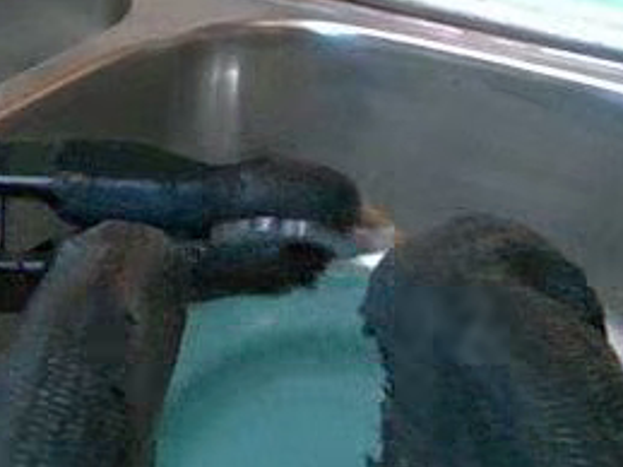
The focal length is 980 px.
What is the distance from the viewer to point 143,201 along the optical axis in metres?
0.170

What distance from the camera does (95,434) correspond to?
0.217ft

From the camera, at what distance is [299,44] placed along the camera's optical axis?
0.569 metres

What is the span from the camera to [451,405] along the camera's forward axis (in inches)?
3.22

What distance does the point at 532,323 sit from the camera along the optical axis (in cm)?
8.2

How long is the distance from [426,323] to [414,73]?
478 millimetres

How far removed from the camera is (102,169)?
0.172 meters

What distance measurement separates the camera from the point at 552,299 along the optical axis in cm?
9.0

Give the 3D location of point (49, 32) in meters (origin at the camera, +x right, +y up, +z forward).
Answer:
(-0.189, 0.144, 0.674)

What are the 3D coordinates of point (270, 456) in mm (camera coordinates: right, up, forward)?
(-19, -98, 435)

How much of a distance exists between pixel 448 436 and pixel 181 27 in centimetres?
50.3

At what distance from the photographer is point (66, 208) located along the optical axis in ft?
0.560

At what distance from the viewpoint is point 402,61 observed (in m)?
0.555

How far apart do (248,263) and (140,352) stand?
95mm

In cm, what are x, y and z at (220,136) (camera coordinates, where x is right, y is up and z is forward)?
(-5.6, 5.8, 57.9)
